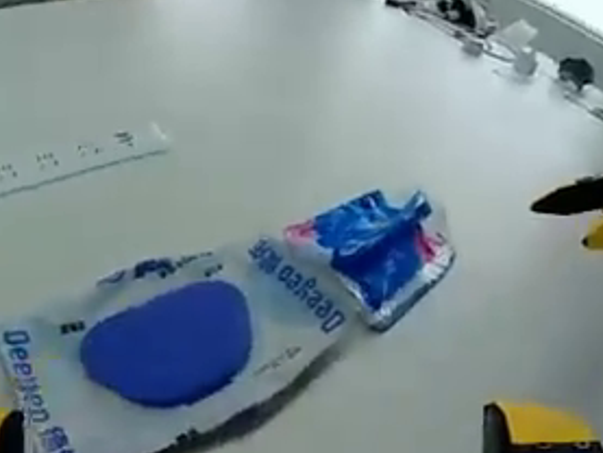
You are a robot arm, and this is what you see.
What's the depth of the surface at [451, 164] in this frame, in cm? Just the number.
55.3
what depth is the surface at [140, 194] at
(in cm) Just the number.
37.2
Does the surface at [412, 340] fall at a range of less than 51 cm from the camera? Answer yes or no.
yes
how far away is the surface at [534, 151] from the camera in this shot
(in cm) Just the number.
67.7
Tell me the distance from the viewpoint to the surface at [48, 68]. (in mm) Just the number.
512
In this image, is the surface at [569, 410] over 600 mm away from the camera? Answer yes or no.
no
